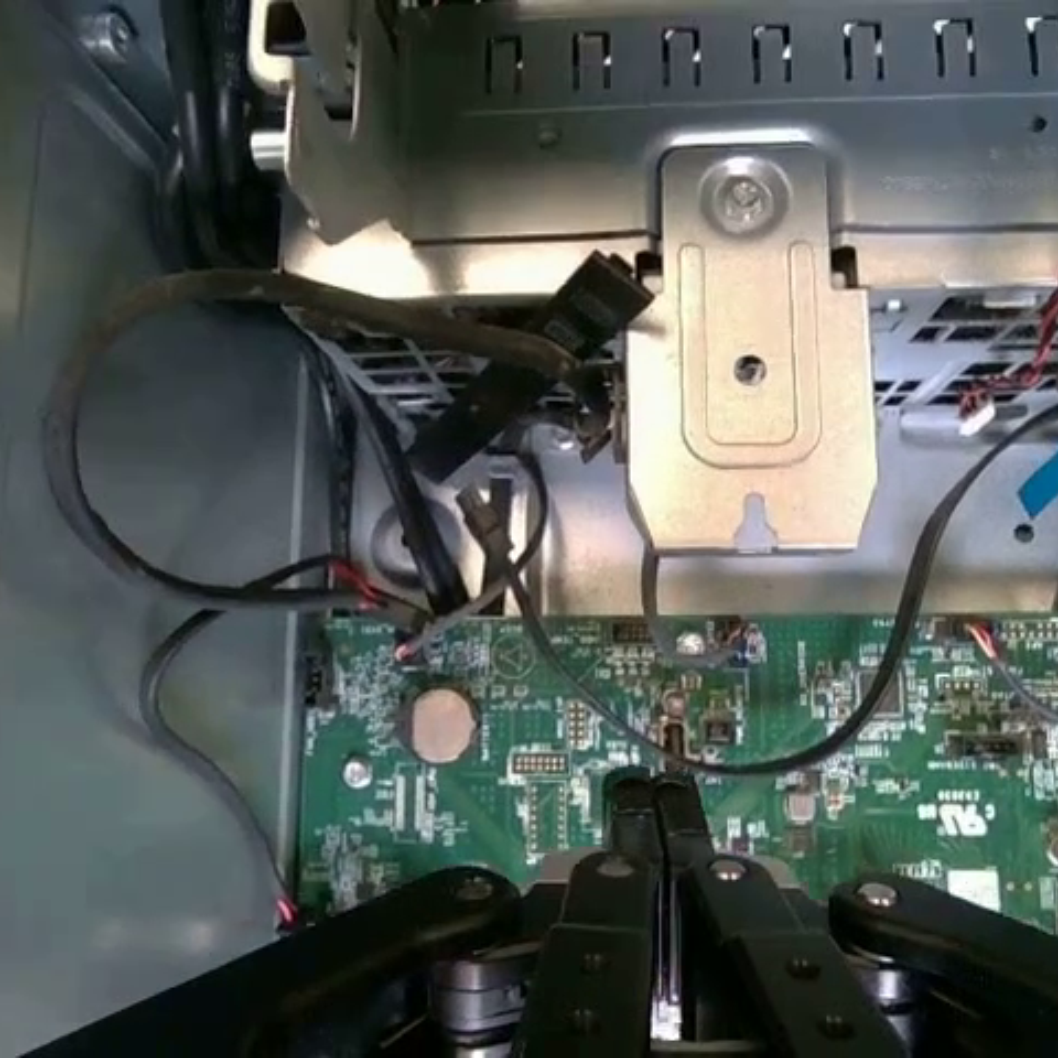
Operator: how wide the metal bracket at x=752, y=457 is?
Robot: My estimate is 48 mm.
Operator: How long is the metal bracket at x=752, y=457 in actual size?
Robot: My estimate is 82 mm.
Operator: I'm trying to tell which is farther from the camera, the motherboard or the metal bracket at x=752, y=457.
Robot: That would be the motherboard.
